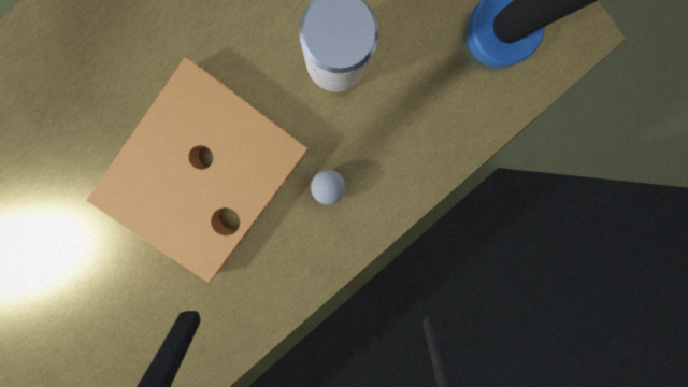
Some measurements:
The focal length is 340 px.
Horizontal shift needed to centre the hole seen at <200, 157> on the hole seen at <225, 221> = 81mm
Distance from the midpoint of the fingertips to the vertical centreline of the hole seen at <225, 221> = 120mm
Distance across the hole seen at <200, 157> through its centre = 28mm
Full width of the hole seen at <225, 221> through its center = 35mm
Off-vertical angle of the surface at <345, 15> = 90 deg
